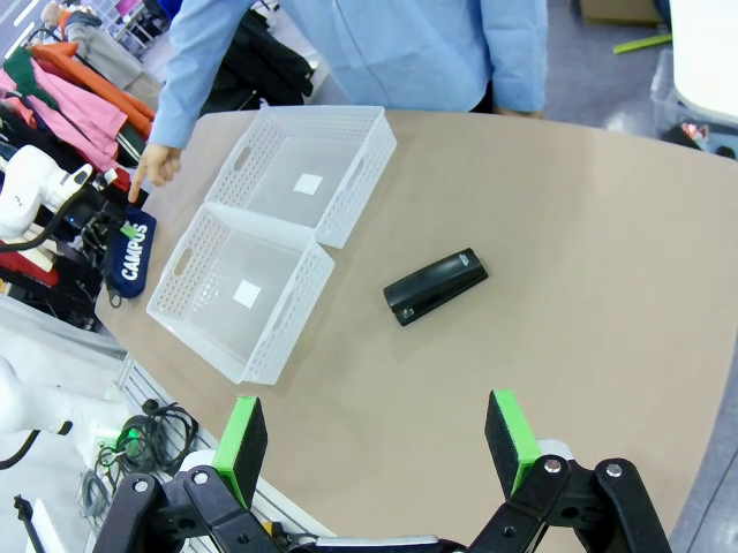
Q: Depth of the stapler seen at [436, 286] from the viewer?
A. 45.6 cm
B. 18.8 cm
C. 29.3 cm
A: A
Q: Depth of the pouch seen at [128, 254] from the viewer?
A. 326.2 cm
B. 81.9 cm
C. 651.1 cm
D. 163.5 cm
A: B
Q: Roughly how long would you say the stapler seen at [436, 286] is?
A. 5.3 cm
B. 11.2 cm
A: B
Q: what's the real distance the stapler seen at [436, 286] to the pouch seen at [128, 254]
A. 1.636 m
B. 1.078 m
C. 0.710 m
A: C
